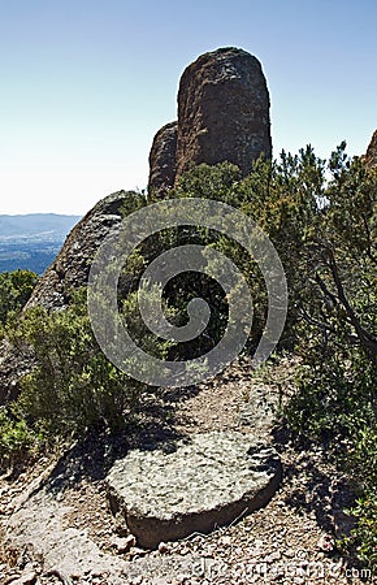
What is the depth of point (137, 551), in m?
4.289
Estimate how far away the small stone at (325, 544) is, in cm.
394.9
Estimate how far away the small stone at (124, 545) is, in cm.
437.5
